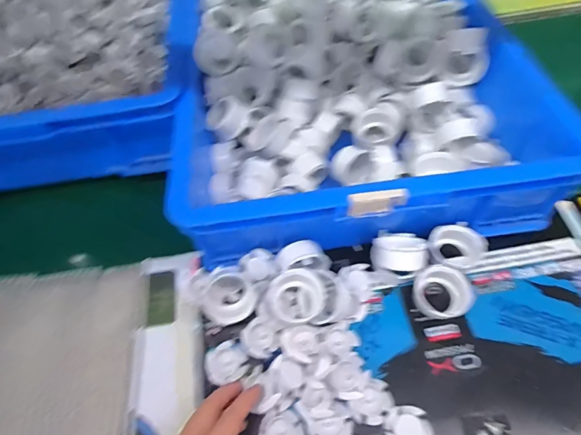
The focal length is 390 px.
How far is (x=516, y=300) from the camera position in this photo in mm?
422

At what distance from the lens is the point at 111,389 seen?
1.316ft

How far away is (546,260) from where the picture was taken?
0.441 m

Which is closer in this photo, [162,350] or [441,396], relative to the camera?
[441,396]

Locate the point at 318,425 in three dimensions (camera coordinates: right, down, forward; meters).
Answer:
(0.026, 0.194, 0.362)

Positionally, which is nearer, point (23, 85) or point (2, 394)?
point (2, 394)

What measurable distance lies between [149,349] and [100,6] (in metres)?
0.483

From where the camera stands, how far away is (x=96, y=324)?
436 mm

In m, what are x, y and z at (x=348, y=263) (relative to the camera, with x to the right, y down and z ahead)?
(0.067, 0.053, 0.448)

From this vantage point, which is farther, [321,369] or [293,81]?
[293,81]

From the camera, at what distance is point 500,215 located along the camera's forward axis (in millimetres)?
430

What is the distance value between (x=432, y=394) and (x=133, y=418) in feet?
0.964

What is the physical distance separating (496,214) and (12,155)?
23.77 inches

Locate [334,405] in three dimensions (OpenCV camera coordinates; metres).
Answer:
(0.041, 0.177, 0.364)

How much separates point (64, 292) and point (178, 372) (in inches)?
6.87

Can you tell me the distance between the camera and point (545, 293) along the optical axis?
424mm

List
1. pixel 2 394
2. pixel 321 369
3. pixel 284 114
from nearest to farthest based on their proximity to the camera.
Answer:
pixel 321 369, pixel 2 394, pixel 284 114

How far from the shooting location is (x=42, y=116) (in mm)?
458

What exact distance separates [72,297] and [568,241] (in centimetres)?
58.0

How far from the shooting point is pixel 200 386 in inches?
15.58

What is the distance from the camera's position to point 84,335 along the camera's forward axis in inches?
16.94

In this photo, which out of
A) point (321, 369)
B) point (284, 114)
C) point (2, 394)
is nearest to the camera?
point (321, 369)

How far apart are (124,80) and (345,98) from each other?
0.299 m
